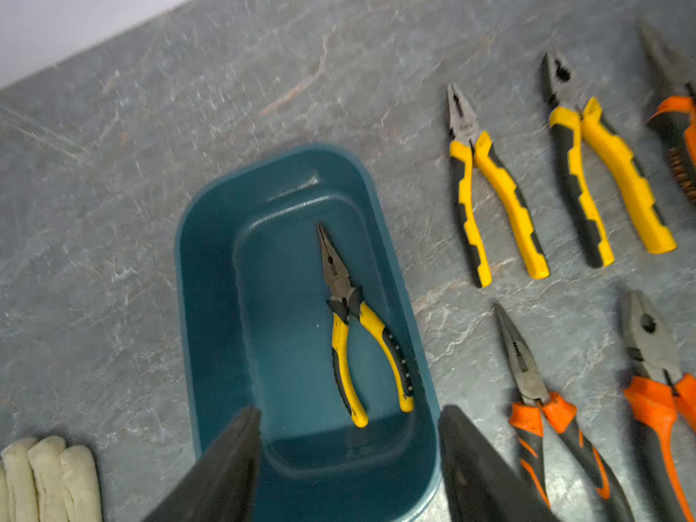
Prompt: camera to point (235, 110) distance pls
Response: 33 cm

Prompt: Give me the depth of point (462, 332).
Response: 24 cm

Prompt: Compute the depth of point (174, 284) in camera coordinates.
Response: 30 cm

